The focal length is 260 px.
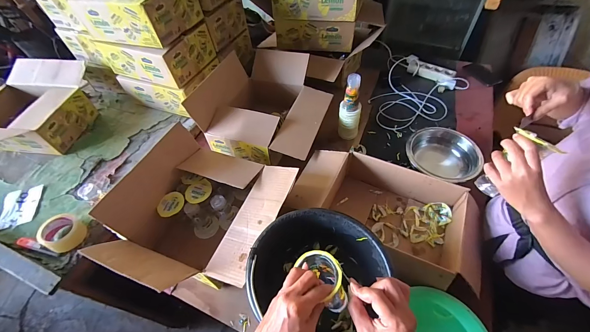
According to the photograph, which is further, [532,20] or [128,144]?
[532,20]

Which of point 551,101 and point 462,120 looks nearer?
point 551,101

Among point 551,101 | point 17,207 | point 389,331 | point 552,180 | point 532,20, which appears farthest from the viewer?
point 532,20

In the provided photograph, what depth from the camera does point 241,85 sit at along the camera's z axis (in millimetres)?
1032

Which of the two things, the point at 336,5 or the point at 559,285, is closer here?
the point at 559,285

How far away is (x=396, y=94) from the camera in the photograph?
113.3cm

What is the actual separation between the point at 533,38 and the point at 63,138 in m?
2.20

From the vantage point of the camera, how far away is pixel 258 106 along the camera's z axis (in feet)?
3.45

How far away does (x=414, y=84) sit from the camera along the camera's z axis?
1.17m

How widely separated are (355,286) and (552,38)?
6.049 feet

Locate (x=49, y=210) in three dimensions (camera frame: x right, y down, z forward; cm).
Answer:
(-77.5, 14.1, 83.5)

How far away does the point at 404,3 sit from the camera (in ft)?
4.83

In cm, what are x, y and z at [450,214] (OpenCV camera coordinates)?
(44.6, 13.9, 76.0)

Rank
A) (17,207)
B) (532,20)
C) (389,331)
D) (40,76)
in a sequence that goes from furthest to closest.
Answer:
(532,20), (40,76), (17,207), (389,331)

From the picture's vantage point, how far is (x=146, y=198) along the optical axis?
0.71 meters

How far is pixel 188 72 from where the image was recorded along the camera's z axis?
962 millimetres

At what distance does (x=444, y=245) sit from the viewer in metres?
0.73

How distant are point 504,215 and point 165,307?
117.5cm

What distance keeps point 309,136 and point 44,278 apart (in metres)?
0.80

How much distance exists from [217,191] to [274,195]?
21.6 centimetres

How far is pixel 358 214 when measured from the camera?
2.670 ft

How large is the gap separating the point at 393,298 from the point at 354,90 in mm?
645

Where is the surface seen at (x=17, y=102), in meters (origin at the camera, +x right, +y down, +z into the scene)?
(-1.105, -0.254, 1.054)
